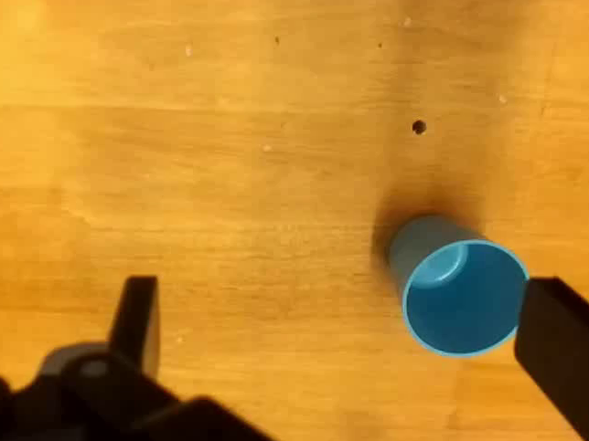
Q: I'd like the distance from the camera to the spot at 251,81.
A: about 44.8 cm
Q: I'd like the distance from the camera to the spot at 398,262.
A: about 46.8 cm
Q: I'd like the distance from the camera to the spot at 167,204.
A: about 45.7 cm
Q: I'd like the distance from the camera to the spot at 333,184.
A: about 46.9 cm
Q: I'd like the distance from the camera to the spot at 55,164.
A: about 44.3 cm
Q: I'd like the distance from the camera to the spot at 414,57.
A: about 45.5 cm
